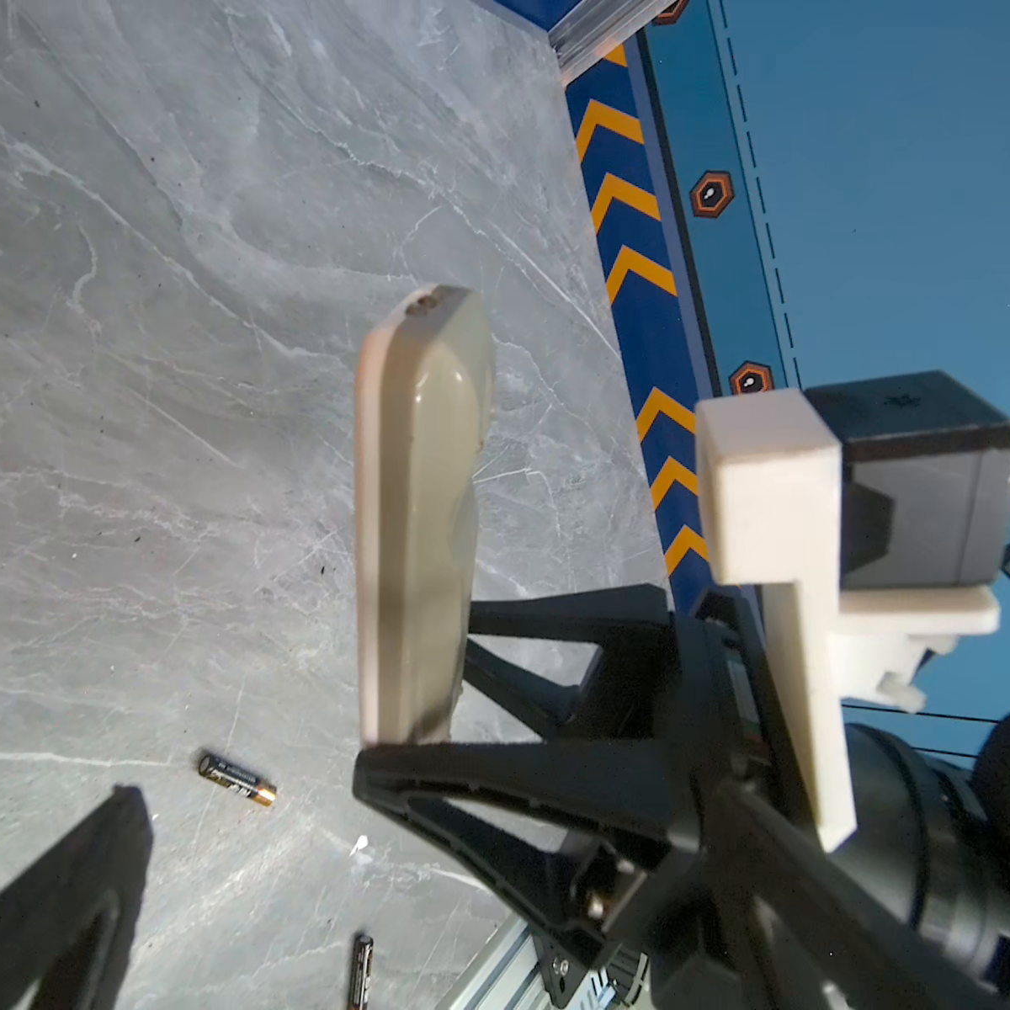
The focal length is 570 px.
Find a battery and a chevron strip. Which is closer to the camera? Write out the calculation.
Battery: at (231, 776), depth ≈ 28.8 cm
Chevron strip: at (607, 117), depth ≈ 67.3 cm
Compare the depths: 28.8 < 67.3
Answer: battery
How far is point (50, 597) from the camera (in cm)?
25.4
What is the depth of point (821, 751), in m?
0.13
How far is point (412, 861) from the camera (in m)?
0.37
